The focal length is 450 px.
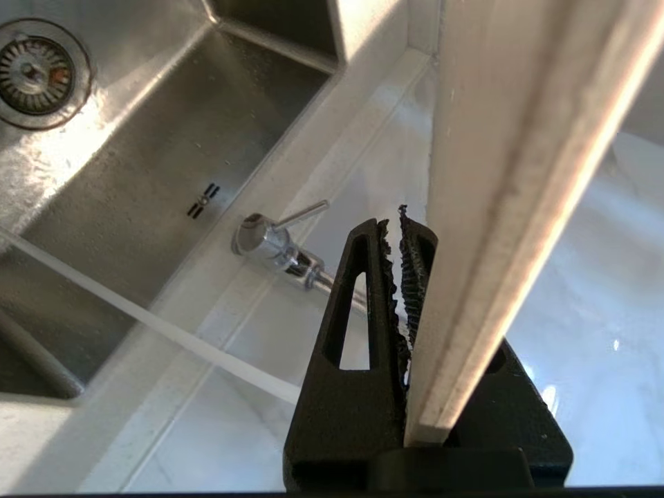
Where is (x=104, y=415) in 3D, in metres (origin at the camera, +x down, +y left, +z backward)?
(0.191, 0.261, -0.518)

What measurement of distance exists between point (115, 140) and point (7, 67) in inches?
5.59

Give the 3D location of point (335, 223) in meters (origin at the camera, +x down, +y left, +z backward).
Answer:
(-0.038, -0.006, -0.667)

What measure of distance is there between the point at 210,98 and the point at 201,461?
1.544 feet

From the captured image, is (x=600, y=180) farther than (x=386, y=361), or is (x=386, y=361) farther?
(x=600, y=180)

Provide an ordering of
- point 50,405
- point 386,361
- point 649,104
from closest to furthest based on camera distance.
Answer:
point 386,361
point 50,405
point 649,104

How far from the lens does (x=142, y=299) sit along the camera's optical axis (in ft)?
1.732

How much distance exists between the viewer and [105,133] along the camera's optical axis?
59.8 cm

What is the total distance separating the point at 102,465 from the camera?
1.787ft

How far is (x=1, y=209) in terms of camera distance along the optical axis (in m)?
0.535

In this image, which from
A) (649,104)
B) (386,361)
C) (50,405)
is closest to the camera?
(386,361)

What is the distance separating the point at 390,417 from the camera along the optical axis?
0.076 metres

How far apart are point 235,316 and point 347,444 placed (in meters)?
0.559

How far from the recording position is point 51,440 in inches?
18.20

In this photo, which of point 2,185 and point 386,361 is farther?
point 2,185

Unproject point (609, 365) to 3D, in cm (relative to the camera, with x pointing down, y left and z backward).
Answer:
(15.2, -36.1, -55.9)

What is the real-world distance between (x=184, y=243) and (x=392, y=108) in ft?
1.354

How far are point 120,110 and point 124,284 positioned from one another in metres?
0.239

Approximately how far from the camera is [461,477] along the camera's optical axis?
0.207ft

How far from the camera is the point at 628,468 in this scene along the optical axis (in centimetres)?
50.5

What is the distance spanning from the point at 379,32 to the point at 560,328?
1.640ft

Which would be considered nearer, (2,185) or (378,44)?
(2,185)

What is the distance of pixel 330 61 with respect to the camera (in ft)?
2.062
